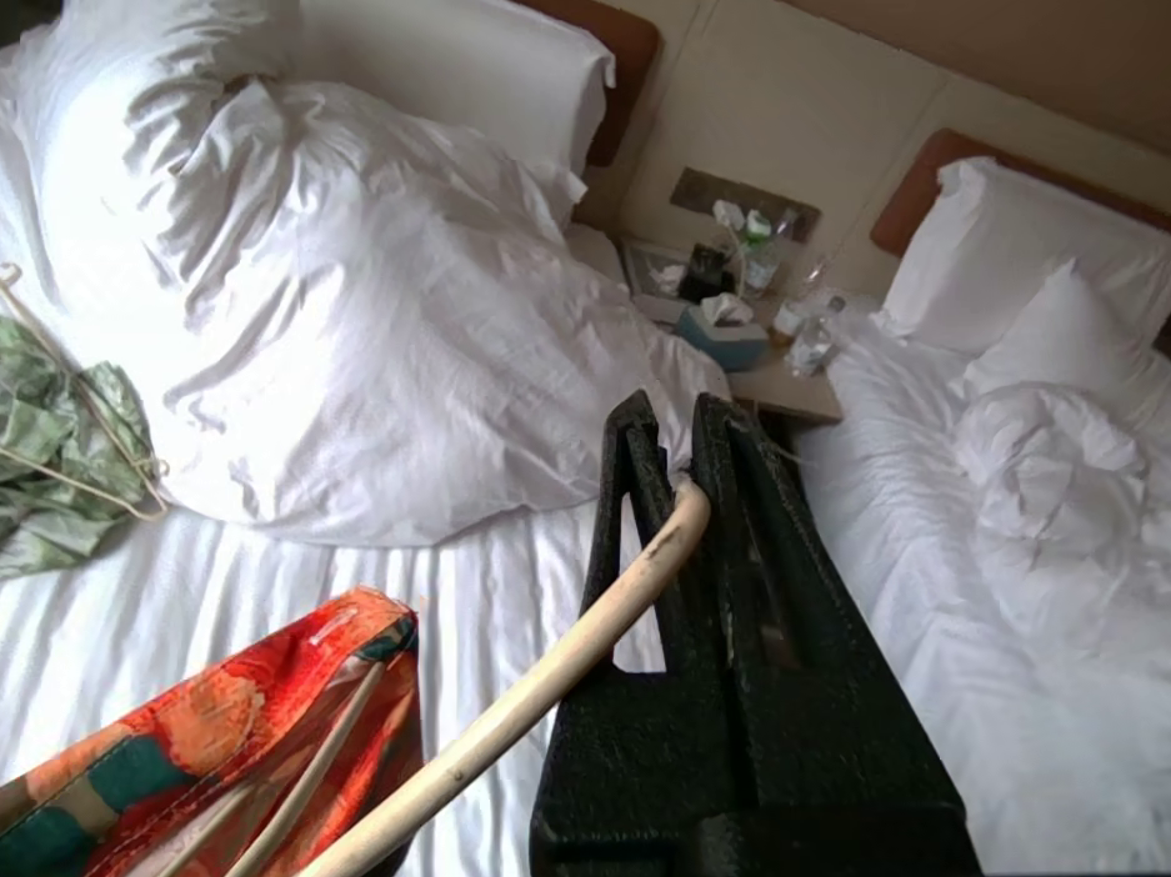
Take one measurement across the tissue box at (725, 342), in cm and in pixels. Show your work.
Real size ≈ 18.8 cm
Endpoints: (676, 327), (762, 354)
Size in the image = sqrt((762 - 676)^2 + (354 - 327)^2) = 90 px
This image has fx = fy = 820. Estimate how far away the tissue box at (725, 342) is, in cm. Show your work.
Depth = focal length * real size / size in the image = 820 * 18.8 / 90 = 171.3 cm
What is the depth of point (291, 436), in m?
0.889
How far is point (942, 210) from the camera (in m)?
1.769
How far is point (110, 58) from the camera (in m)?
0.862
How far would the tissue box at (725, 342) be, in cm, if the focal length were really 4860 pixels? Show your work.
Depth = focal length * real size / size in the image = 4860 * 18.8 / 90 = 1015.2 cm
